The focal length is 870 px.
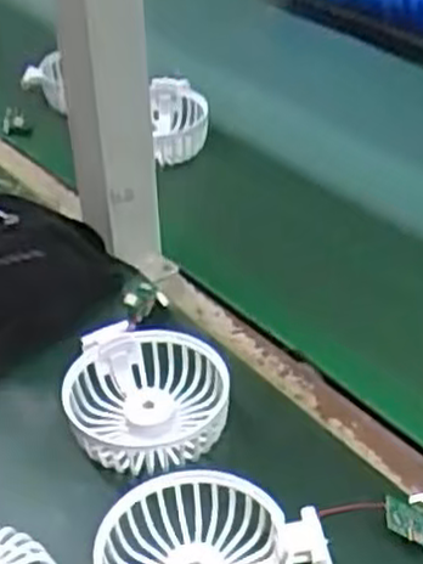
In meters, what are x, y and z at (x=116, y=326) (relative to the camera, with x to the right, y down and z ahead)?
(-0.055, 0.027, 0.507)

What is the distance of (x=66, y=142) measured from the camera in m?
0.798

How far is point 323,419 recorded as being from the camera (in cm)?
48.6

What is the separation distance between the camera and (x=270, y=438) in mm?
484

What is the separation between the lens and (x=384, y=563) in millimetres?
399

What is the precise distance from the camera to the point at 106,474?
0.455 m

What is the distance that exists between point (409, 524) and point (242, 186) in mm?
383

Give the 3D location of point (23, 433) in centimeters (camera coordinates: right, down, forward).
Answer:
(-10.9, 8.8, 49.8)

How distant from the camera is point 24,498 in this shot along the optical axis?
0.456 m

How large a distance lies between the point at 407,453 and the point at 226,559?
129mm

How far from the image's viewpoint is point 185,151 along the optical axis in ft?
2.399

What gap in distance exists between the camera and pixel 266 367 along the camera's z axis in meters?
0.524

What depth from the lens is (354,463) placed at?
465mm

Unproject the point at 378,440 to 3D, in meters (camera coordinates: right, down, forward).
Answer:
(0.092, 0.088, 0.475)
